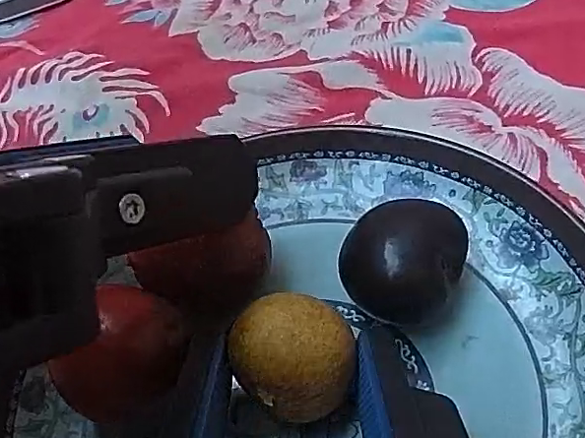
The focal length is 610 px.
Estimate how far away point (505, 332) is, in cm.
12.8
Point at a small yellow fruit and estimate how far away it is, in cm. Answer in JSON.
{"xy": [292, 355], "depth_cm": 11.1}
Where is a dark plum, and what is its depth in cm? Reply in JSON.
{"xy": [404, 262], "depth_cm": 12.2}
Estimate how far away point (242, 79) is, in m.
0.209
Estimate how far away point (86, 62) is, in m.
0.235
